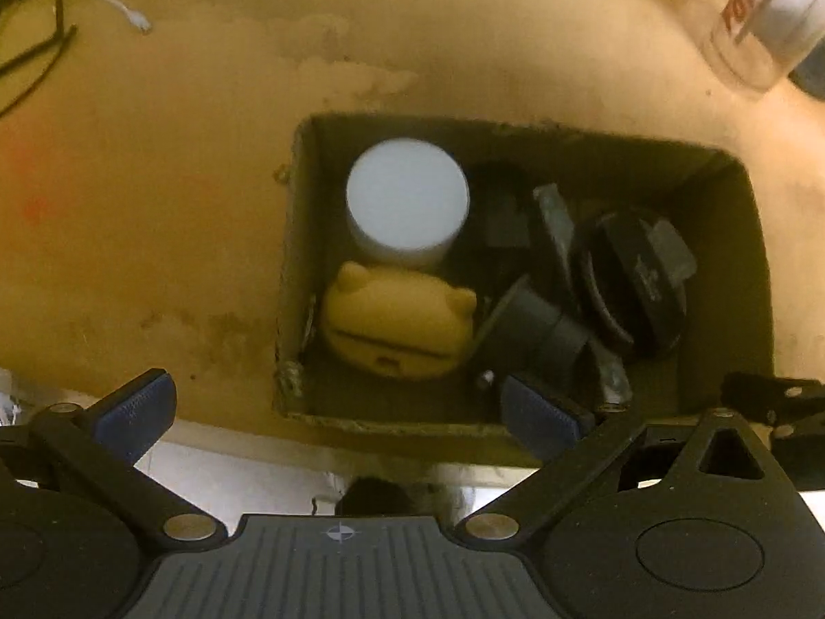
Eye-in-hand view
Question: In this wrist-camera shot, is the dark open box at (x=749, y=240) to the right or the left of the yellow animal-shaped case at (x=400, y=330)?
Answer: right

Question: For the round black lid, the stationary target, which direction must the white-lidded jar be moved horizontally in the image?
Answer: right

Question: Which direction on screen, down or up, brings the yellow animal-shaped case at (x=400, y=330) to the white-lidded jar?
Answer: up

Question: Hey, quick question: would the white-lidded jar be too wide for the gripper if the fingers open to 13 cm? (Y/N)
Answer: N

